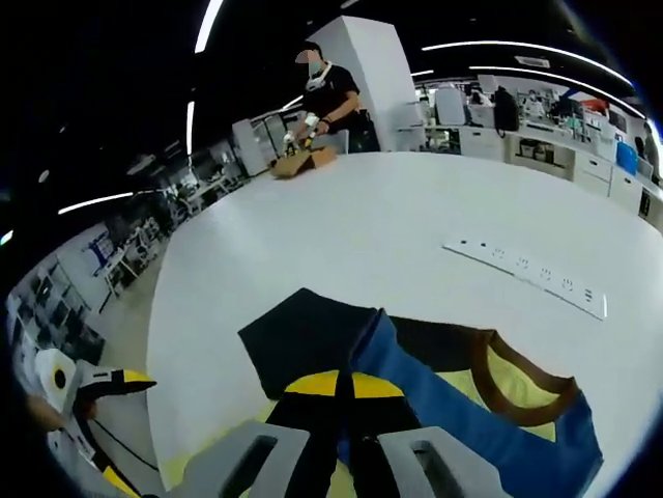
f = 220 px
- In this image, is the spot at (441, 278) over 26 inches away from the camera?
= Nope.
- How far does the camera sit from the spot at (271, 143) in inches? Leave out the unit.
= 179.9
- What is the true 3D distance from the spot at (441, 278) to the spot at (271, 143) in inches? Leave out the unit.
= 220.9
- distance camera the spot at (492, 210)
Use inches. Leave out the unit.
= 14.5
- Given 95 inches, is the spot at (184, 197) nearer the camera than that?
= Nope.
